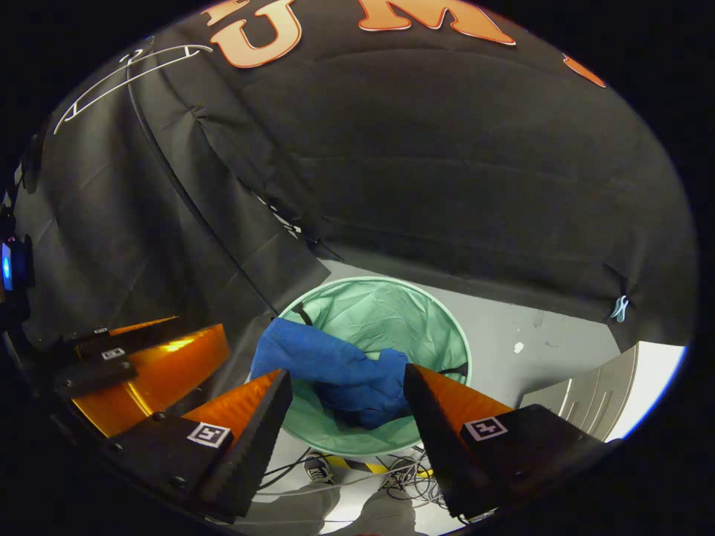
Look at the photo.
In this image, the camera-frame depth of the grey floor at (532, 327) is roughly 85.9 cm.
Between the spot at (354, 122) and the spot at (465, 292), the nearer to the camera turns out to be the spot at (354, 122).
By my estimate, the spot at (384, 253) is 103.0 cm from the camera.
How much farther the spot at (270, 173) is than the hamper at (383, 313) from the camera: 22.9 cm.
